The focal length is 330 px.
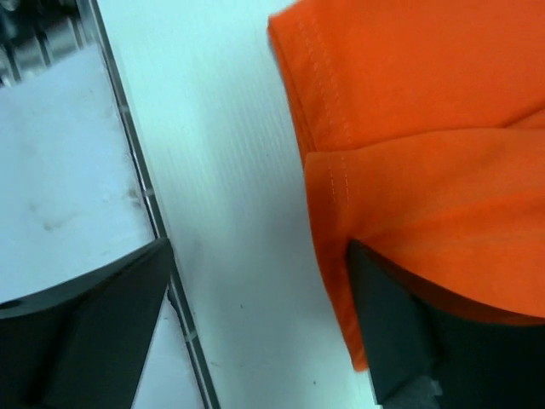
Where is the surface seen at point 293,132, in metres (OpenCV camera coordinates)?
(0.011, -0.040, 0.172)

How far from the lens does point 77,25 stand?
20.1cm

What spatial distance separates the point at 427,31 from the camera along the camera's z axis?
145mm

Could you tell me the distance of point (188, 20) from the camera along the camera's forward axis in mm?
179

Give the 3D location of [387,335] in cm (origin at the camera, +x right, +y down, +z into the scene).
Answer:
(3.5, 3.8, 10.1)

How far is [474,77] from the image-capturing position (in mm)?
142

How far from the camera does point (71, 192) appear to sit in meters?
0.220

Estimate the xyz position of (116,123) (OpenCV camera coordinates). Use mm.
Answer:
(-95, -52, 201)

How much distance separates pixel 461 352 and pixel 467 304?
20 mm

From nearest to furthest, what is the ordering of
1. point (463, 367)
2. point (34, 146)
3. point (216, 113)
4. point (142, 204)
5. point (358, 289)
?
point (463, 367)
point (358, 289)
point (216, 113)
point (142, 204)
point (34, 146)

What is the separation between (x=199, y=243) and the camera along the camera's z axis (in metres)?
0.199

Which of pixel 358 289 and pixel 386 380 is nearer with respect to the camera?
pixel 386 380

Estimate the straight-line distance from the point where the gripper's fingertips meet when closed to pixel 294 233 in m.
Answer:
0.036

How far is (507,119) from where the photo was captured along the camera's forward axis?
0.141 meters

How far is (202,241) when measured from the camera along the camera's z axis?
199 mm

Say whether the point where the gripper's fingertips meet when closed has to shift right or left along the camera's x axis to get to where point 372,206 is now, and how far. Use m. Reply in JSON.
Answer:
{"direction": "right", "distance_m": 0.050}

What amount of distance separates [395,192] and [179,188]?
121 mm

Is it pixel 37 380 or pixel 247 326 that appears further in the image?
pixel 247 326

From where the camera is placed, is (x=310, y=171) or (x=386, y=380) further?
(x=310, y=171)

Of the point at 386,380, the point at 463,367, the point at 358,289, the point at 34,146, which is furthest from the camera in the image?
the point at 34,146

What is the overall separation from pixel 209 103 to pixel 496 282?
16.9 cm

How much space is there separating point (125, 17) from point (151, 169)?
0.088m

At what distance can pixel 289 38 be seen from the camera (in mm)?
160

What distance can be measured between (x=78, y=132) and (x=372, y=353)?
20.9 cm

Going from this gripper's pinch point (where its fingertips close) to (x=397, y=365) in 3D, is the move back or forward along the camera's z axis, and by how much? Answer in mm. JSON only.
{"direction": "back", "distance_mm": 57}

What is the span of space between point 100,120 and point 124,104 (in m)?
0.020

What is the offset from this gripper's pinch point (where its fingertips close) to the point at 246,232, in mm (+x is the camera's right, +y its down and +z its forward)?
(-9, -4, 40)
